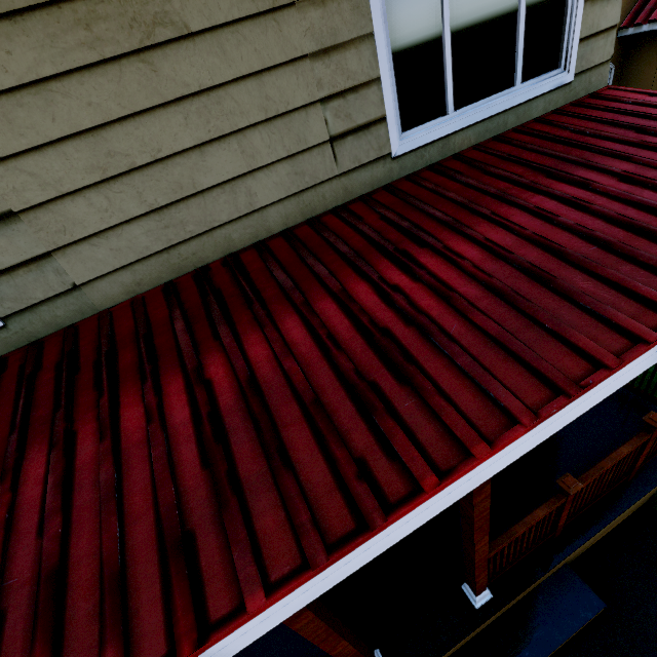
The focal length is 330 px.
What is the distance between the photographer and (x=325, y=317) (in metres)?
1.89

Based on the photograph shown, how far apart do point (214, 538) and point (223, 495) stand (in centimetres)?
15

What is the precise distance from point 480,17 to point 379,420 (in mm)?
3125

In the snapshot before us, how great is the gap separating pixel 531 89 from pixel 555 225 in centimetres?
174

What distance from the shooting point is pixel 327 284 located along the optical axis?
204 centimetres

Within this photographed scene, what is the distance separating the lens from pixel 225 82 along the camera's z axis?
2021mm

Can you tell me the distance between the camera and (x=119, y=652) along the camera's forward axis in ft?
3.46

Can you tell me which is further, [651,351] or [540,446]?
[540,446]

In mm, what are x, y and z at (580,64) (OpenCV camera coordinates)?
(2303, -2416, 3002)

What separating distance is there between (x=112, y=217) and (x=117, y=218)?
0.03m

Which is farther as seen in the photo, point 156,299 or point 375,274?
point 156,299

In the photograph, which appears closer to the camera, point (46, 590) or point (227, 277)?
point (46, 590)

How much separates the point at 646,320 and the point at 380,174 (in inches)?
78.9

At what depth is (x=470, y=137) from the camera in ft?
9.47

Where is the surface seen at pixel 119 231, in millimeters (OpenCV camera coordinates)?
(-1368, -635, 2150)

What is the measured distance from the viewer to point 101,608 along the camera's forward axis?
1.14 meters

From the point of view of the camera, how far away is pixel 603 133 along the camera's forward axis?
2637 mm

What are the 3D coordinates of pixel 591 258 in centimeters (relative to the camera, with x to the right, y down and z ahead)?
(146, -39, 182)

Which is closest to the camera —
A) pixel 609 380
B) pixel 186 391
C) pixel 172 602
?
pixel 172 602

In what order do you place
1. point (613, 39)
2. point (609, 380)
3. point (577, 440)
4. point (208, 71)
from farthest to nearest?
point (577, 440) → point (613, 39) → point (208, 71) → point (609, 380)

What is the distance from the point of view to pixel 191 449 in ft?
4.93

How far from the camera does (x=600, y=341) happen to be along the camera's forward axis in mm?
1487

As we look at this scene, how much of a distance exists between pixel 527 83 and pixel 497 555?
422cm
